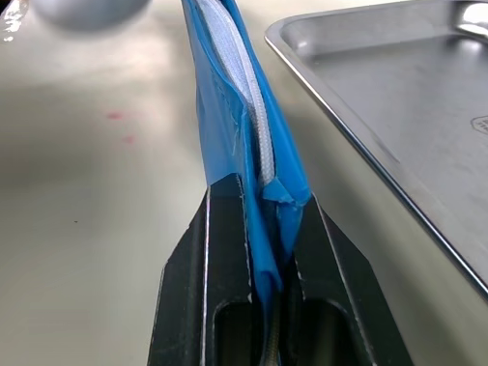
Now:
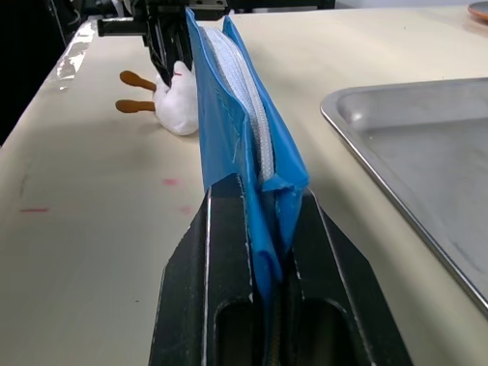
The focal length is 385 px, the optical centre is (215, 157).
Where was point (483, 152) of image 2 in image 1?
[425, 70]
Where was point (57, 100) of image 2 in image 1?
[0, 51]
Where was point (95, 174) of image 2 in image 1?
[38, 115]
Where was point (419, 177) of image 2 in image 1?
[361, 96]
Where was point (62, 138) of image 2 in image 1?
[5, 84]
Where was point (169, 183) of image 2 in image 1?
[114, 118]
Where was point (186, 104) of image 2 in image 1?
[127, 39]
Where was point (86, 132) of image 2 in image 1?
[30, 77]
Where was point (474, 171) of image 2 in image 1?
[415, 88]
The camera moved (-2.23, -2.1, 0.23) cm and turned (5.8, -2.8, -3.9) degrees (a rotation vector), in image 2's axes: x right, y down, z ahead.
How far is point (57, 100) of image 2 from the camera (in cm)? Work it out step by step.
Same point in image 1: (0, 51)
Lens distortion: small
Without the rotation = (0, 51) rotated by (-5.8, 2.8, 3.9) degrees = (35, 81)
Shift in x = 35 - 57 = -22 px
Pixels from centre = 35 - 215 = -180 px
Depth = (focal length × move right - pixels from centre × move ahead) / shift = (385 × (-2.23) - (-180) × 0.23) / (-22) = (-858.55 - (-41.4)) / (-22) = -817.15 / (-22) = 37.1 cm
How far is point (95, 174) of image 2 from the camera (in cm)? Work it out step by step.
Same point in image 1: (38, 115)
Lens distortion: small
Without the rotation = (38, 115) rotated by (-5.8, 2.8, 3.9) degrees = (63, 144)
Shift in x = 63 - 95 = -32 px
Pixels from centre = 63 - 215 = -152 px
Depth = (focal length × move right - pixels from centre × move ahead) / shift = (385 × (-2.23) - (-152) × 0.23) / (-32) = (-858.55 - (-34.96)) / (-32) = -823.59 / (-32) = 25.7 cm
